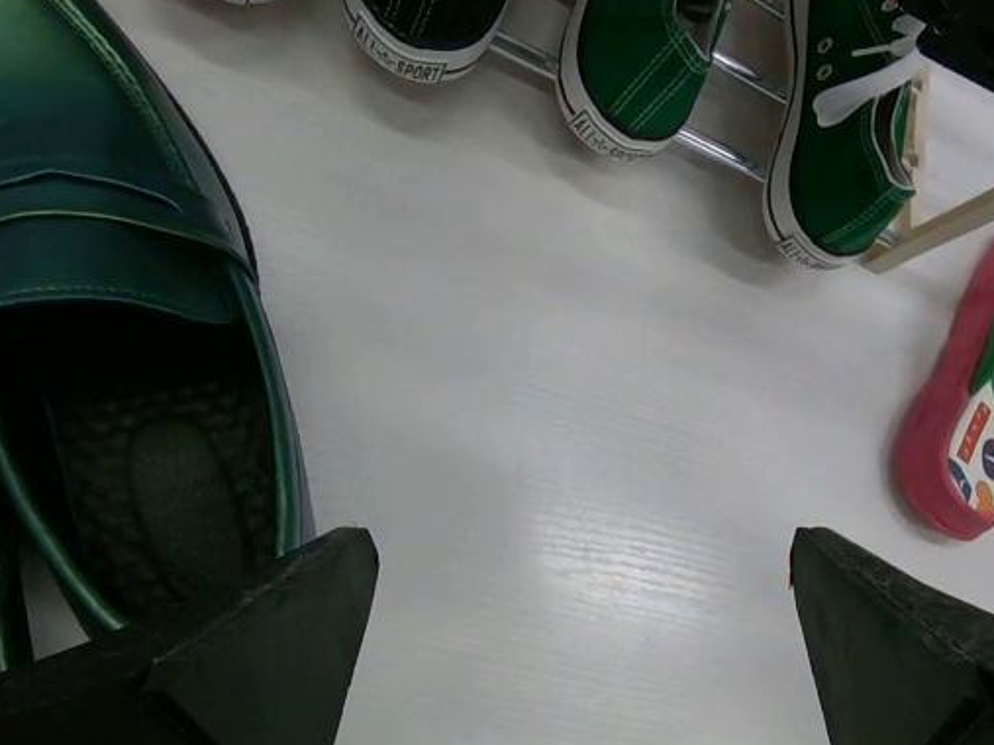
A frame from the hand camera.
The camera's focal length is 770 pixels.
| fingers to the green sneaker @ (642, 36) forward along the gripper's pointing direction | 26.1cm |
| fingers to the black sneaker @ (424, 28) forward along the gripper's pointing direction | 24.0cm |
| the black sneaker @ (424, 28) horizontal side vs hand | Left |
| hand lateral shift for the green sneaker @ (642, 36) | 2.0cm to the right |
